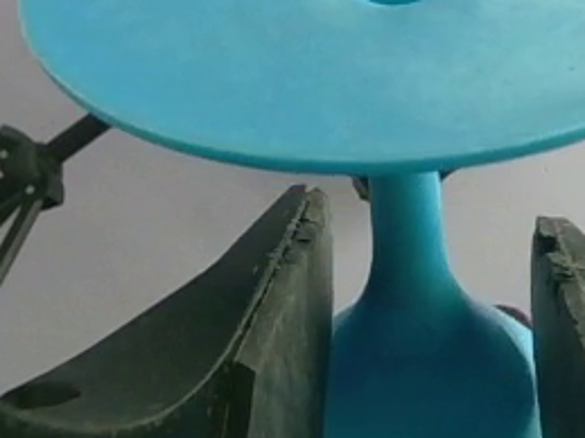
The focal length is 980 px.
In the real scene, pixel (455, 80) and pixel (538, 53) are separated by 1.1 centimeters, point to point.
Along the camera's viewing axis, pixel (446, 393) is 12.1 centimeters out.
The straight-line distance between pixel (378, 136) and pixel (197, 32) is 2.5 centimeters.
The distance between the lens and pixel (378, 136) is 8.9 centimeters.
